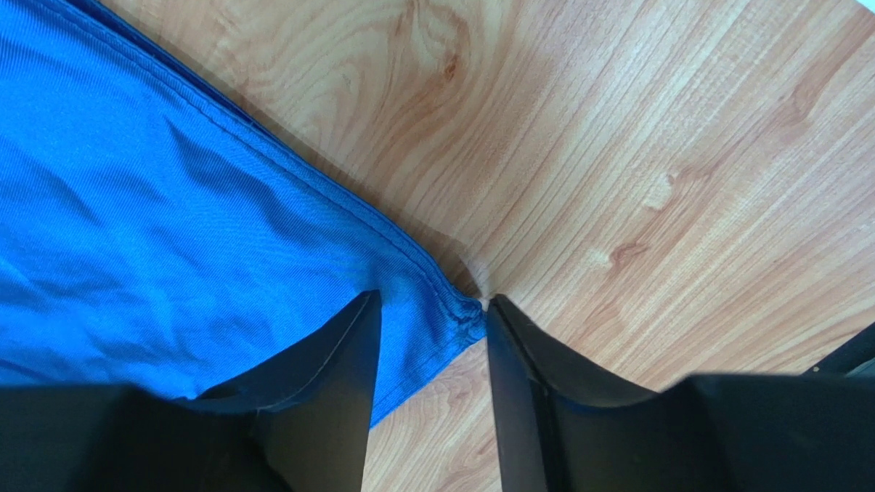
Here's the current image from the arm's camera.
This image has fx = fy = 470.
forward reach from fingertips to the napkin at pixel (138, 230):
0.017m.
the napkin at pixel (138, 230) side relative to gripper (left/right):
Left.
